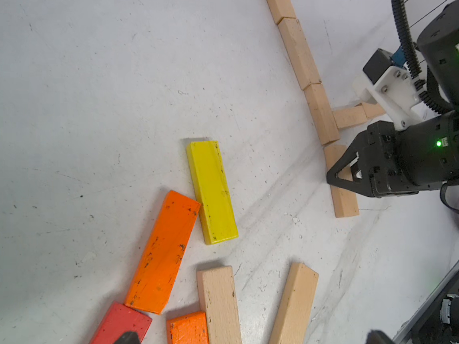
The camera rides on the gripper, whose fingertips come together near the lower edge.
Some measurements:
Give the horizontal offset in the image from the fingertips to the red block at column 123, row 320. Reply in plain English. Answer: Around 0.087 metres to the left.
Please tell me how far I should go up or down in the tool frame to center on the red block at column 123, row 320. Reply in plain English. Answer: Move the gripper 0.073 metres down.
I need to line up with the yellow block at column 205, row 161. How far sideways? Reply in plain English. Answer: From here, 0.037 metres to the left.
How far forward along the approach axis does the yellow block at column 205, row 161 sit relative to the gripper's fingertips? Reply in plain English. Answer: Around 0.170 metres forward.
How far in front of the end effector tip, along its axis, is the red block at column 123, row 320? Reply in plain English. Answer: It's 0.068 metres.
